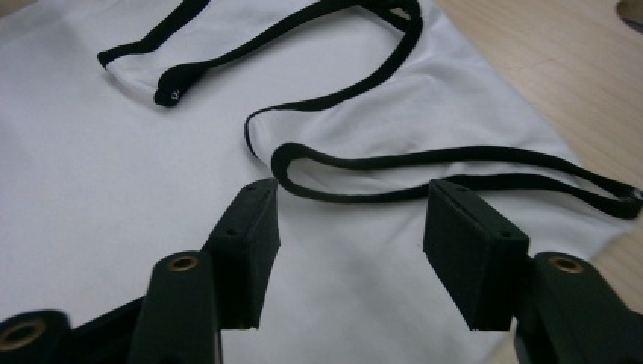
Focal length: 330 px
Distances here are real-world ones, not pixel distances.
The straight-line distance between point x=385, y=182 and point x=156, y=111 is 0.131 metres.
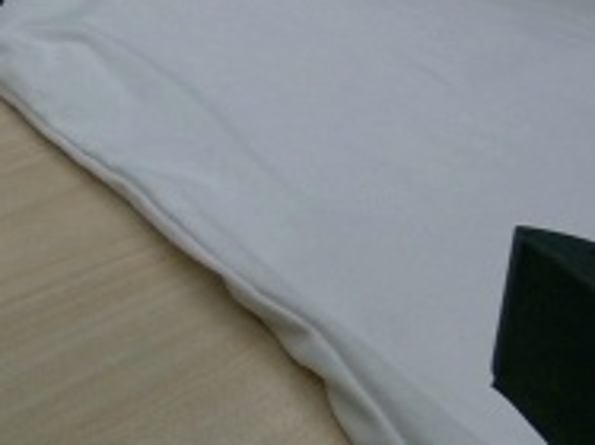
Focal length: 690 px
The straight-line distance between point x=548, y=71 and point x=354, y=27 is 0.072 metres.
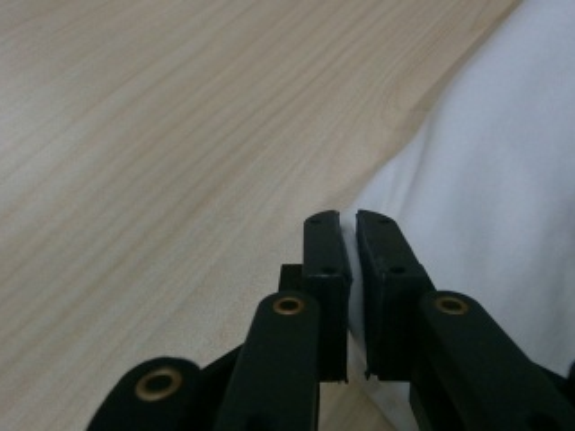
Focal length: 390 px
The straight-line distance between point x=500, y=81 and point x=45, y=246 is 0.203 metres.
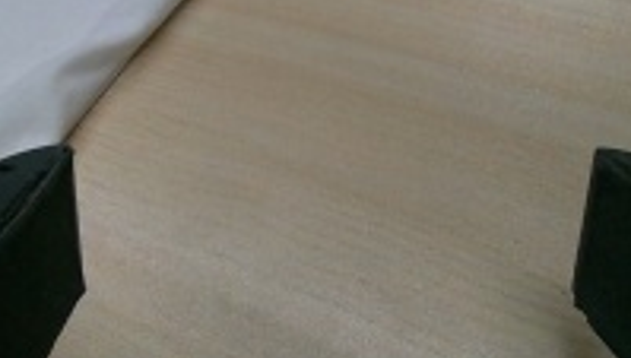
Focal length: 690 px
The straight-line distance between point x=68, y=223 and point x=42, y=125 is 0.062 metres.
